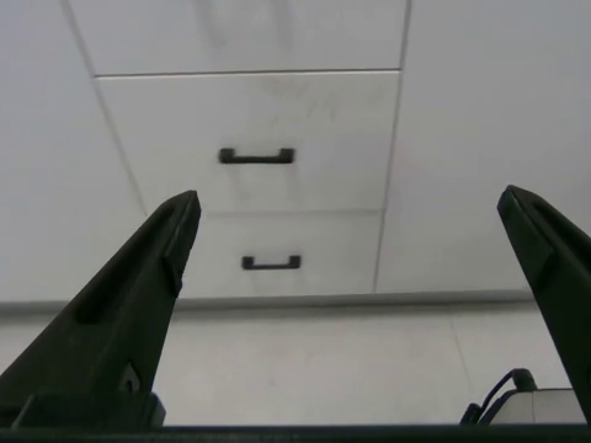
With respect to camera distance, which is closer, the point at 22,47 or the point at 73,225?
the point at 22,47

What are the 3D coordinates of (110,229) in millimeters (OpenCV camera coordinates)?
(-304, 14, 690)

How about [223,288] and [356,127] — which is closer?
[356,127]

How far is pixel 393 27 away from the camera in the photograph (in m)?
0.466

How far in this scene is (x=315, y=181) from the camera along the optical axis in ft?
1.991

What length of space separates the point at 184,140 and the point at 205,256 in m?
0.225

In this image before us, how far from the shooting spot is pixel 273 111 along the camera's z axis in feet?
1.770

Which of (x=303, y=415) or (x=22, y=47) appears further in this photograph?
(x=303, y=415)

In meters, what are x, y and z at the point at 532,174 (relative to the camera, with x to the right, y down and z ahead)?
(0.357, -0.071, 0.585)

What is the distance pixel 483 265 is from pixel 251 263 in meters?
0.416

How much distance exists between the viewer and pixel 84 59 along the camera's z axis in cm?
51.5

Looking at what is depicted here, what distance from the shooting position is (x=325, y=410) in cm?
71.8

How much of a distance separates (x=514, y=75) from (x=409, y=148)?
6.18 inches

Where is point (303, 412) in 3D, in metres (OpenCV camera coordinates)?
(0.015, 0.343, 0.720)

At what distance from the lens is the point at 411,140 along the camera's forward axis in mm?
556

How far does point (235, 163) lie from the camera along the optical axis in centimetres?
57.0

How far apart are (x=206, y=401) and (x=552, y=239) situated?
76.1cm

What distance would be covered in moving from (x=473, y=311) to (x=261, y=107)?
2.041ft

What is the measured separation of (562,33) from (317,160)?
338 mm

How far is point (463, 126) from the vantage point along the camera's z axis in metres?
0.539

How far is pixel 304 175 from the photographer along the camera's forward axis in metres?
0.600
